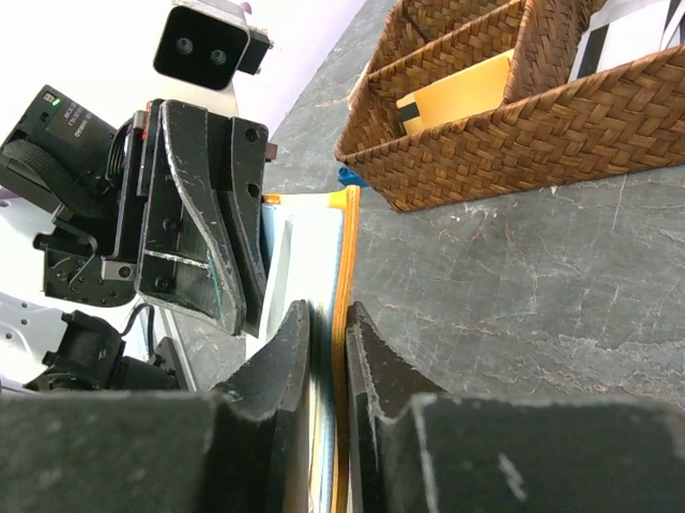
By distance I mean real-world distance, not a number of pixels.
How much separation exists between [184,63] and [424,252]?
215 millimetres

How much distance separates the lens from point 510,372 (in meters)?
0.266

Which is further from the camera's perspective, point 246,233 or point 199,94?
point 199,94

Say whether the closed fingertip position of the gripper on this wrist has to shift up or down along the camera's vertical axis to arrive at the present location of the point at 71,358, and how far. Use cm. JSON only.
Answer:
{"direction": "down", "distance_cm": 8.3}

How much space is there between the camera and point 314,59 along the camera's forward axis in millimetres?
794

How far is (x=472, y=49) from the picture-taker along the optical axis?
340 millimetres

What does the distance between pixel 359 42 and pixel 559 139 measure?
1.560 feet

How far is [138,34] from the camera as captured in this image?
670mm

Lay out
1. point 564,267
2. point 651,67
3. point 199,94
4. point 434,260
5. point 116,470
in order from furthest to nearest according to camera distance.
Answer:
point 434,260 → point 564,267 → point 199,94 → point 651,67 → point 116,470

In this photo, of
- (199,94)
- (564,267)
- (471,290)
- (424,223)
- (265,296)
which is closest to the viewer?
(265,296)

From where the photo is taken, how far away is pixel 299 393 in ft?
0.263

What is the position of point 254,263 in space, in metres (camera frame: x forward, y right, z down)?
(0.202, -0.039, 0.003)

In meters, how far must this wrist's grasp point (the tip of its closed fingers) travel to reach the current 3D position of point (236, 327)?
0.052

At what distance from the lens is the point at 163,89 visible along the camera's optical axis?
0.244m

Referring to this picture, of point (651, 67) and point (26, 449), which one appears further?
point (651, 67)

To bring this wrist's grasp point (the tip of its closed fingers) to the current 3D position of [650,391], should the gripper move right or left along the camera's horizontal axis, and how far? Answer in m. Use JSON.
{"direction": "right", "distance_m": 0.146}

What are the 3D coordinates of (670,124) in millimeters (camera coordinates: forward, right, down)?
(233, 165, -66)

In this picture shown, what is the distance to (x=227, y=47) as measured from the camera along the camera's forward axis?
0.796 ft

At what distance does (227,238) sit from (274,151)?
88mm

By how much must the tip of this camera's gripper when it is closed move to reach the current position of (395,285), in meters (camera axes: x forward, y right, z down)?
(0.217, 0.046, 0.006)

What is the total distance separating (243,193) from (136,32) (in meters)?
0.588

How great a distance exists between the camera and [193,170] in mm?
220

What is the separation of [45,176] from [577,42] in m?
0.362

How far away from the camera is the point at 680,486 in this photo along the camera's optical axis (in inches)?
1.19

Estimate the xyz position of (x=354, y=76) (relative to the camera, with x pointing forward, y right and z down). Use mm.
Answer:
(617, 16, -241)

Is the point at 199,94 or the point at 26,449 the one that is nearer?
the point at 26,449

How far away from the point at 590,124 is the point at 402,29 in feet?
0.820
